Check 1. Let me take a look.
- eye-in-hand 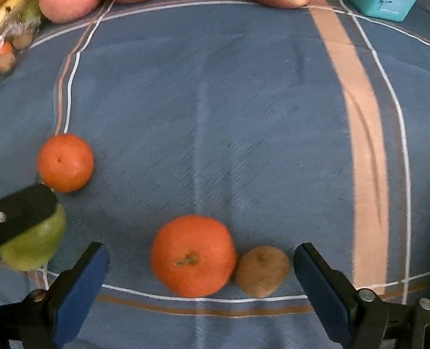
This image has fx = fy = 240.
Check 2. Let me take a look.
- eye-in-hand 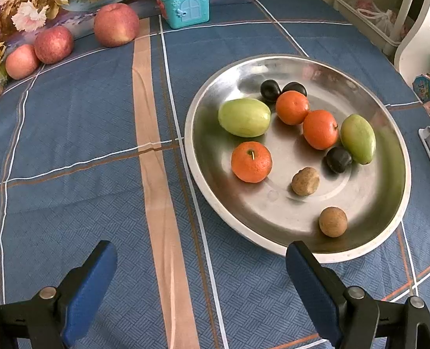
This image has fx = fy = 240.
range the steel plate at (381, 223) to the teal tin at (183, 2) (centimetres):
40
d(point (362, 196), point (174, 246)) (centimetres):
19
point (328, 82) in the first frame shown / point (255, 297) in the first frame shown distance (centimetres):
14
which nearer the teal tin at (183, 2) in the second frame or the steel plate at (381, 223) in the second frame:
steel plate
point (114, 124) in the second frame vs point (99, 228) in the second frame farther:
point (114, 124) in the second frame
